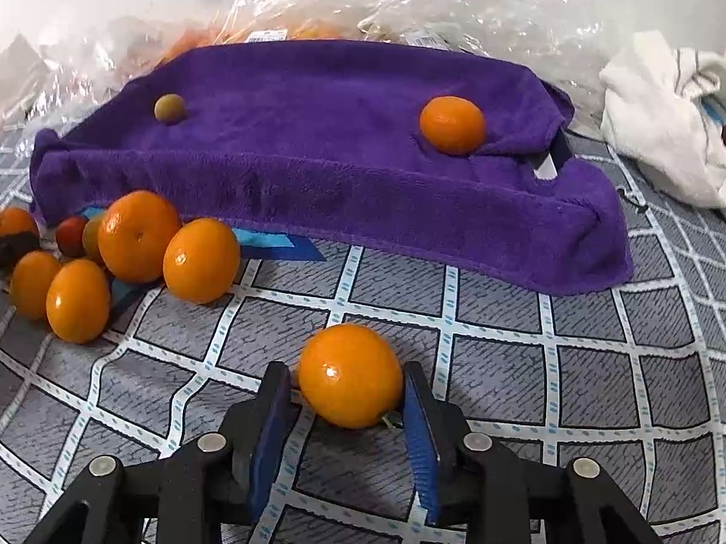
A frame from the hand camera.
I'd like to know the width of the orange at <351, 378>. I need it in inches. Number only.
Answer:
1.2
Please determine how far apart the orange at <351, 378> and the grey checked cover at <644, 378> are. I need it in inches. Number only.
Answer:
4.8
From the camera, how far is the orange at <351, 378>, in inches? Number only.
Answer:
4.1
How much distance separates the camera from the grey checked cover, in inches? Number only.
Answer:
4.3
